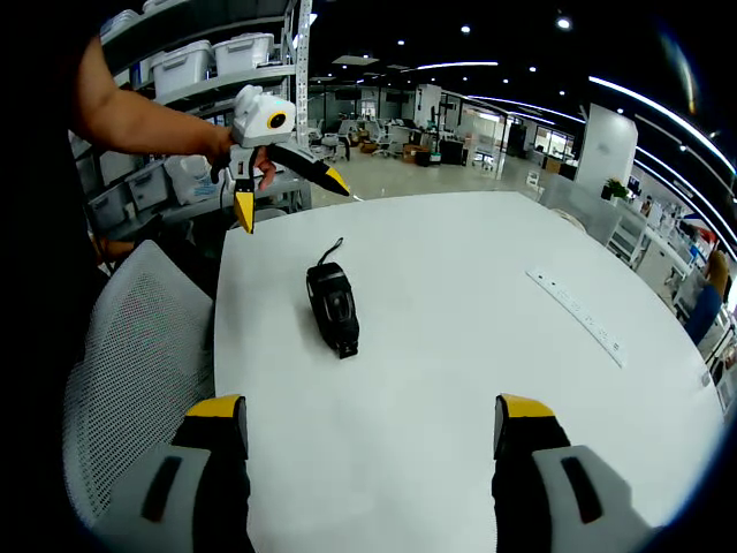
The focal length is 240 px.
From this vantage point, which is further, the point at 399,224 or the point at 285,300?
the point at 399,224

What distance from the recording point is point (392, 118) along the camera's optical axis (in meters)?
5.024

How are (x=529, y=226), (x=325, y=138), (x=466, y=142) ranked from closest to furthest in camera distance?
1. (x=529, y=226)
2. (x=325, y=138)
3. (x=466, y=142)

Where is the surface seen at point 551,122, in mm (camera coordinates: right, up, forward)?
(4356, 3961, 3679)

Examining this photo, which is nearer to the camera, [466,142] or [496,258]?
[496,258]

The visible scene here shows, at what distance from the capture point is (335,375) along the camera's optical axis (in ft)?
0.881

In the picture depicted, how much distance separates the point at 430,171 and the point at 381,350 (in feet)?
14.414

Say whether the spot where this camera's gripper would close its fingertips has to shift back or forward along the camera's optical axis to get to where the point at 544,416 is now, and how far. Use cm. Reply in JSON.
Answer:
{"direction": "back", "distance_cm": 5.0}

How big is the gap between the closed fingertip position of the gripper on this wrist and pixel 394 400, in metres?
0.138

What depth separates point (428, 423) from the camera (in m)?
0.224

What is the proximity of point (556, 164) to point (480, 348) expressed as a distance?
6.084 m

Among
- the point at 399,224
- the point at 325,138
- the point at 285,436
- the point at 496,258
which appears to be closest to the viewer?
the point at 285,436

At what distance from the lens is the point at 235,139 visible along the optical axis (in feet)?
0.796

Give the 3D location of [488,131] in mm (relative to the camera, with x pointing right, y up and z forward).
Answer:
(2698, 3542, 4323)

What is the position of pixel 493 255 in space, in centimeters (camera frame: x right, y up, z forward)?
(26.4, 6.6, 48.0)

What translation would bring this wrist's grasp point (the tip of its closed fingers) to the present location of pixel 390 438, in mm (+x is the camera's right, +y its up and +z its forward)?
(16, -93, 86)

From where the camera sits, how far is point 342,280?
0.893ft

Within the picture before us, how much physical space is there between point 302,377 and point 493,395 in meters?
0.228

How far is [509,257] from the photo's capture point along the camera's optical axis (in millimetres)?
476

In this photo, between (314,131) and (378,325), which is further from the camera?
(314,131)

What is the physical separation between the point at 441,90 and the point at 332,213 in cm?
600.5

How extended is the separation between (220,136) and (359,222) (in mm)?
370

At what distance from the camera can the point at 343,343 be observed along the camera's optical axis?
284 millimetres

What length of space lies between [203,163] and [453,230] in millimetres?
953

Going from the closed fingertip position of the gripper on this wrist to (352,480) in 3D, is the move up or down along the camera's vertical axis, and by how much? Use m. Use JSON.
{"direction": "down", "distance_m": 0.122}

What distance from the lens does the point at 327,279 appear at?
26.9cm

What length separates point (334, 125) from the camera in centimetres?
476.3
